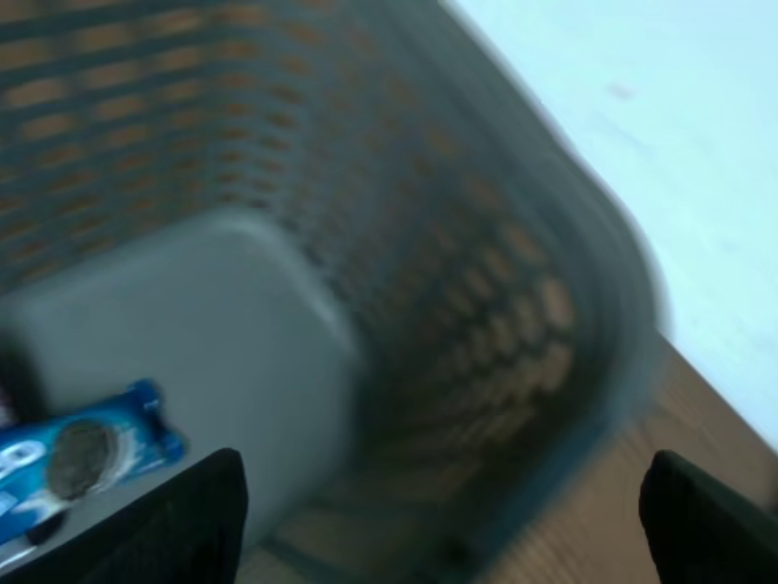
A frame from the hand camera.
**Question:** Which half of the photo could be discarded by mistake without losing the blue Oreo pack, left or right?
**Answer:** Right

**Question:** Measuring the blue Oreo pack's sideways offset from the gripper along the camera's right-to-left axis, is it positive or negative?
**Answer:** Positive

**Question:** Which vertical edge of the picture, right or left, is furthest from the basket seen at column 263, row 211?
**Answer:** Right

